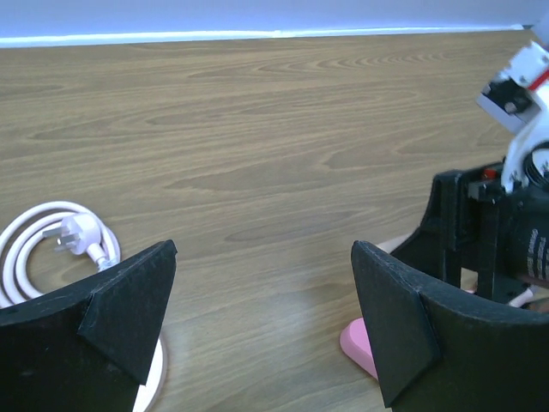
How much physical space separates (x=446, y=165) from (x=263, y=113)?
0.25 m

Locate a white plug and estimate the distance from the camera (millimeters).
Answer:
(81, 236), 290 millimeters

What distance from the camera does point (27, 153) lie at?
0.35 metres

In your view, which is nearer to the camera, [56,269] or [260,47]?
[56,269]

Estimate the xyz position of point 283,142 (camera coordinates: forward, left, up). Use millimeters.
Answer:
(417, -8, 84)

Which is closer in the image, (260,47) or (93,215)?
(93,215)

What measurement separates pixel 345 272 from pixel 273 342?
0.10 metres

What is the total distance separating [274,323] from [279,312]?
0.037 ft

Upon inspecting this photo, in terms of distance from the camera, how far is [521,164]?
199mm

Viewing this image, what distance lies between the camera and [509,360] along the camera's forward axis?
5.3 cm

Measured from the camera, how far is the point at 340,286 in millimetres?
344

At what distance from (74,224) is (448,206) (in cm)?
29.7

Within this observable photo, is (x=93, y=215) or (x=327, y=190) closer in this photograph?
(x=93, y=215)

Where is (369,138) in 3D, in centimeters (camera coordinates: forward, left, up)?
(44.7, -12.3, 9.6)

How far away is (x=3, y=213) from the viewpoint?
31.7cm

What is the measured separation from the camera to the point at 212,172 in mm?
379

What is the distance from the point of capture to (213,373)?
0.29 metres

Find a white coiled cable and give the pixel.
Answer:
(34, 245)

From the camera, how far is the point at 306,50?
509 millimetres
